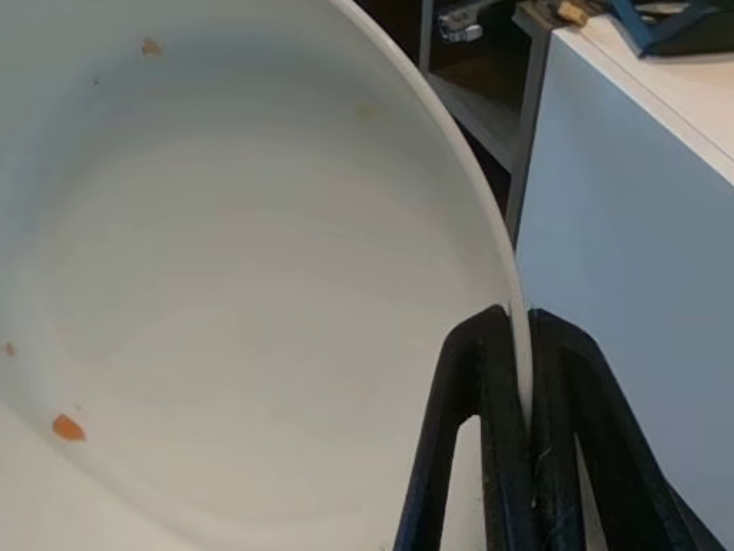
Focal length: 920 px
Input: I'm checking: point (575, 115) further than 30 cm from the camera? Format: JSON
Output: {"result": true}
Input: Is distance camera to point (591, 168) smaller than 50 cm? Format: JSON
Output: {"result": false}
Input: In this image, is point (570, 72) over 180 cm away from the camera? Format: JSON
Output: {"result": false}
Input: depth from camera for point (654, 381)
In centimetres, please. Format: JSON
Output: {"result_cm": 76.4}
